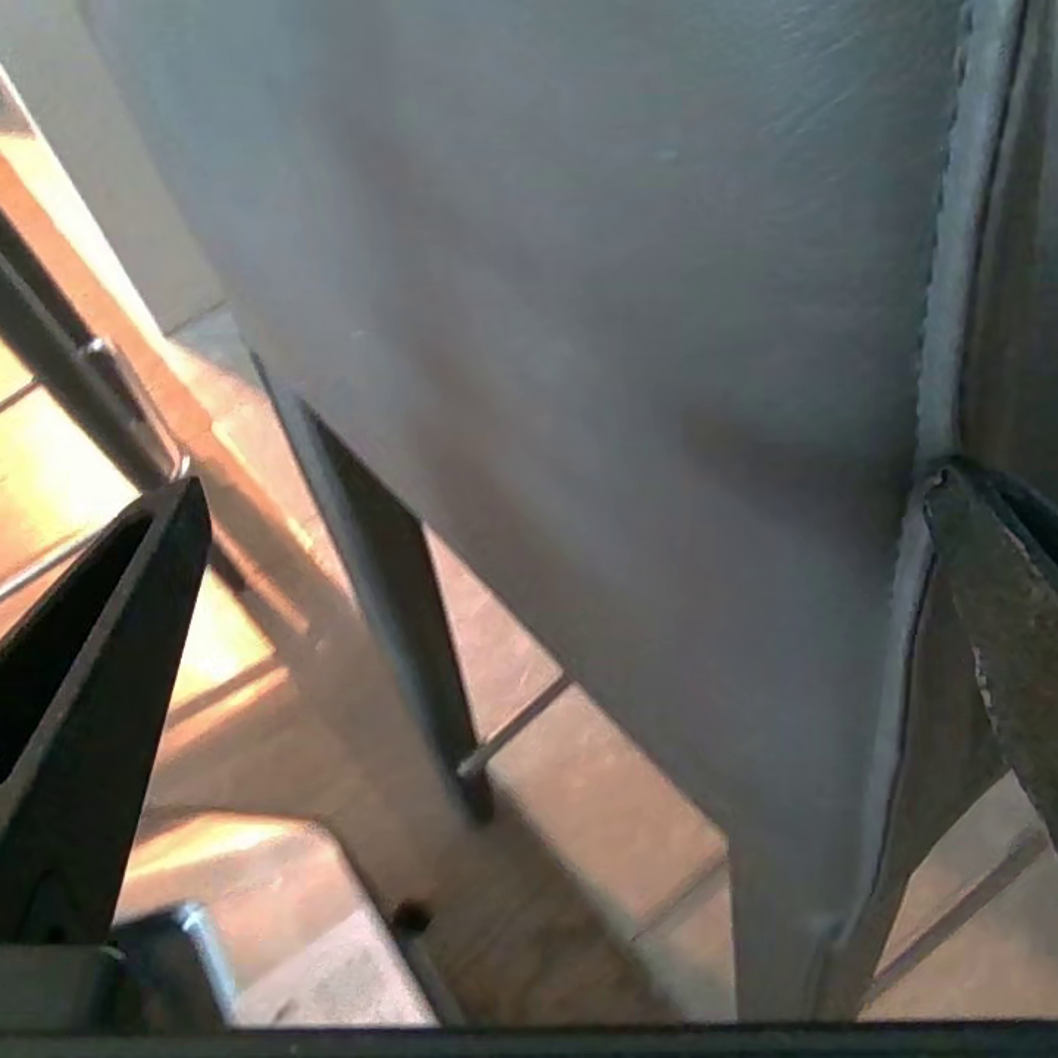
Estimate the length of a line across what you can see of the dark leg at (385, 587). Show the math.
Real size: about 5.4 cm
Edges: (359, 599), (433, 566)
Size in pixels = sqrt((433 - 359)^2 + (599 - 566)^2) = 81 px
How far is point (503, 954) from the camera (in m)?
0.772
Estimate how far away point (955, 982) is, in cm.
69.5
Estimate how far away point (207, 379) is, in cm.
132.1
